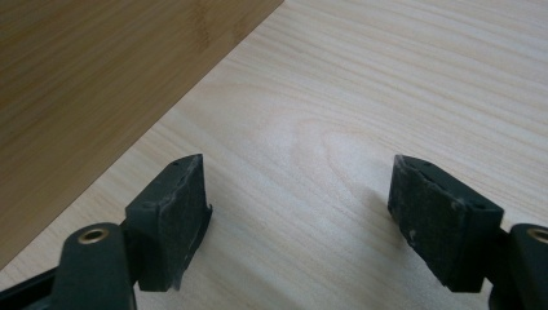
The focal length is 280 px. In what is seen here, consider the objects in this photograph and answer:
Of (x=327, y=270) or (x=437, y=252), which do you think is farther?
(x=327, y=270)

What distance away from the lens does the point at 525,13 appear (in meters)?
0.165

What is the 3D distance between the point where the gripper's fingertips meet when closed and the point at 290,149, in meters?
0.011

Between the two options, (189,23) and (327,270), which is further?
(189,23)

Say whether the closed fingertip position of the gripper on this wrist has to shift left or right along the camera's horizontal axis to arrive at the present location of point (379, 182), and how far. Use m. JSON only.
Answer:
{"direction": "right", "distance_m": 0.033}

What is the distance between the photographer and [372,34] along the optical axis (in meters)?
0.157

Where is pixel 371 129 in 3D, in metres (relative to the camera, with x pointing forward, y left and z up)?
(0.124, -0.043, 0.011)

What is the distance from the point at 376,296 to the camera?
0.091 m

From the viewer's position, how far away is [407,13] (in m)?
0.166

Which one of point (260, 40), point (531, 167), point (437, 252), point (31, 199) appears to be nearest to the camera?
point (437, 252)

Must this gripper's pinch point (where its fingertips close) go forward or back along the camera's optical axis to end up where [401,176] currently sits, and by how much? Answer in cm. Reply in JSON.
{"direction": "back", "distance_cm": 2.7}

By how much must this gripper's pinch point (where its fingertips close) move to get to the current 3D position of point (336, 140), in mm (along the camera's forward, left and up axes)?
(9, -18, 13)

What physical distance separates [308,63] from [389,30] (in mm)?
55

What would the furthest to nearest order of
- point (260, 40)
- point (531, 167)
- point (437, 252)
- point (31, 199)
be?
point (260, 40)
point (531, 167)
point (31, 199)
point (437, 252)

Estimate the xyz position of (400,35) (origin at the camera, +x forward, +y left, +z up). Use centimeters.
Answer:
(15.6, -7.1, 6.7)

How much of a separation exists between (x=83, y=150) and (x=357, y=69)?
0.126 metres

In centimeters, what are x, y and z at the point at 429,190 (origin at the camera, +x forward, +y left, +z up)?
(7.2, -4.0, -0.9)

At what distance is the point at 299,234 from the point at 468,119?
9.5 centimetres

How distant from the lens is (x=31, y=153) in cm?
8.5

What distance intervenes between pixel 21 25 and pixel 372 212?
0.389 ft

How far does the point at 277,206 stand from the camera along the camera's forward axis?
0.349 ft

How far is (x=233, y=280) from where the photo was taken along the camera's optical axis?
93 mm

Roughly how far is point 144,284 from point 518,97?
172 millimetres

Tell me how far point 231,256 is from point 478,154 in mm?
109

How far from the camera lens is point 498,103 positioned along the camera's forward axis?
131 millimetres

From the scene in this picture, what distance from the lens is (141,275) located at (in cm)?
6.2

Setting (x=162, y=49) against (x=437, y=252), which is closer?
(x=437, y=252)
